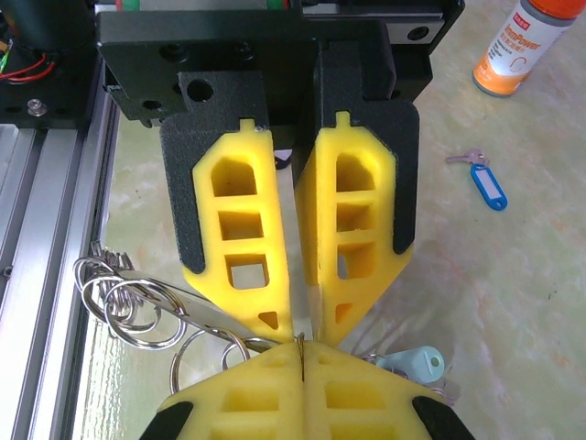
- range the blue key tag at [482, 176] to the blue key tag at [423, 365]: 18.8 cm
